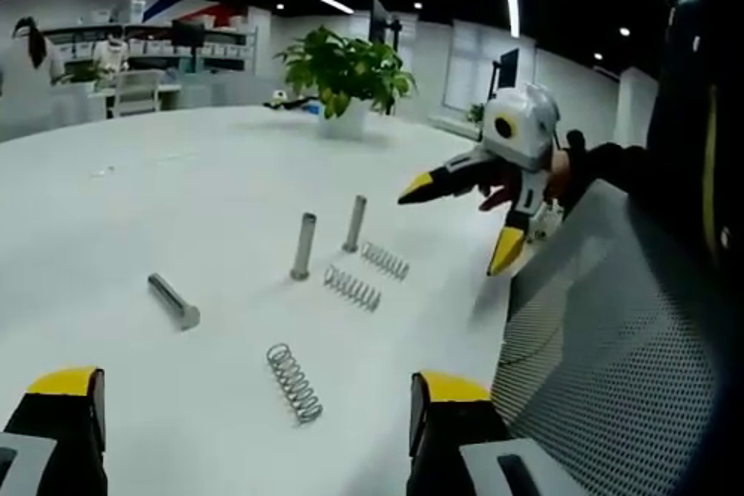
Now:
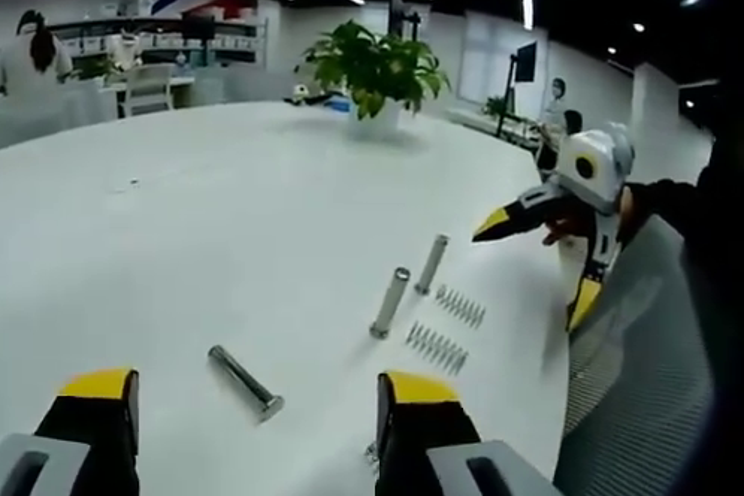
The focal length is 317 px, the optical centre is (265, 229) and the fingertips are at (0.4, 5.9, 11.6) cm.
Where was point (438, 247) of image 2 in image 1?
[359, 206]
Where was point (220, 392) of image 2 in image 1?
[153, 307]
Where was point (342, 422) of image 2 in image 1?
[252, 335]
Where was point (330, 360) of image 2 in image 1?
[251, 291]
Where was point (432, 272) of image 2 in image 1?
[357, 231]
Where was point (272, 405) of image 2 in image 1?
[188, 312]
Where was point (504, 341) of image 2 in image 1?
[429, 293]
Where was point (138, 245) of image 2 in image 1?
[108, 213]
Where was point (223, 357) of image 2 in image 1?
[158, 282]
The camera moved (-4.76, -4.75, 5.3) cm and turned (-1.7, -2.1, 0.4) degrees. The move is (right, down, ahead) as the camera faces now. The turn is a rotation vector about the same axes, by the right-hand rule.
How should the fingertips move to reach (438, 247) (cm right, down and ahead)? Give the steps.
Same point in image 1: (359, 206)
Lens distortion: too large to triangulate
Depth by eye ≈ 24.5 cm
Right of the camera ≈ 15.0 cm
Down from the camera ≈ 1.6 cm
Offset = (right, down, depth) - fingertips = (15.0, 1.6, 24.5) - (0.4, 5.9, 11.6) = (14.6, -4.3, 12.9) cm
Between the fingers? no
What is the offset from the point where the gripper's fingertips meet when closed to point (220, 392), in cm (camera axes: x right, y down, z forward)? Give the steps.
Same point in image 1: (153, 307)
Lens distortion: too large to triangulate
Depth by eye ≈ 17.7 cm
Right of the camera ≈ -2.8 cm
Down from the camera ≈ 10.1 cm
Offset = (right, down, depth) - fingertips = (-2.8, 10.1, 17.7) - (0.4, 5.9, 11.6) = (-3.2, 4.2, 6.1) cm
Between the fingers? no
